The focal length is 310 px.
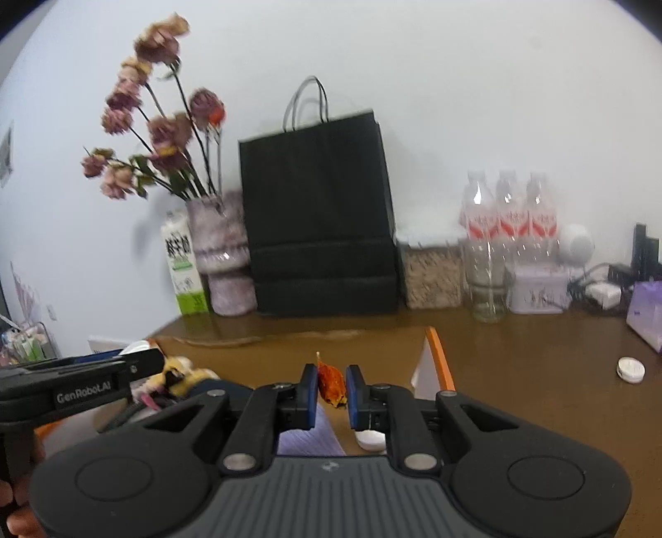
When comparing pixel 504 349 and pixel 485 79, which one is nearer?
pixel 504 349

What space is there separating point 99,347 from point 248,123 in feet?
3.495

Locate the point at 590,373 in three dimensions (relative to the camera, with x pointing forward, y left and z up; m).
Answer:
(0.253, -0.294, -0.085)

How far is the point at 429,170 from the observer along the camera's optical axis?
513mm

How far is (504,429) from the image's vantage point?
6.8 cm

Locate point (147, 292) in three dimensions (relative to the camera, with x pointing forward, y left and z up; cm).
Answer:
(80.8, 55.5, 2.0)

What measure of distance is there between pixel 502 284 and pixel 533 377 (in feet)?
0.623

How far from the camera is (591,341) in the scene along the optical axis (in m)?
0.308

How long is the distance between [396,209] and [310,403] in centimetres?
51.9

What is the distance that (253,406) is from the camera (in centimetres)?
8.2

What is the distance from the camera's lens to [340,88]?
493 mm

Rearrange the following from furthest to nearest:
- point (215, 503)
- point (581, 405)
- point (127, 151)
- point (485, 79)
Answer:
point (127, 151), point (485, 79), point (581, 405), point (215, 503)

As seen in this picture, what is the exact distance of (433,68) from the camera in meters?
0.433

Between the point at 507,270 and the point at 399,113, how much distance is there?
1.114 ft

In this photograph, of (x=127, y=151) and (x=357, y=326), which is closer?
(x=357, y=326)

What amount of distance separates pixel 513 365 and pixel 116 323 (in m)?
1.161

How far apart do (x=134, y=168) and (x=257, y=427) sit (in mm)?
620

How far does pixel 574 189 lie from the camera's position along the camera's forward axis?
43.6 cm

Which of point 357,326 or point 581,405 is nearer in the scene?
point 581,405

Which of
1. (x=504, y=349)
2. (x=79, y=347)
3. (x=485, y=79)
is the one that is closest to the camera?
(x=504, y=349)

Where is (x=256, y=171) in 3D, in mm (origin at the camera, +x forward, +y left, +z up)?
(493, 133, 222)

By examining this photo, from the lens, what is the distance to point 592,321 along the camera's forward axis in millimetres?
352

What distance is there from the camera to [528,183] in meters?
0.456
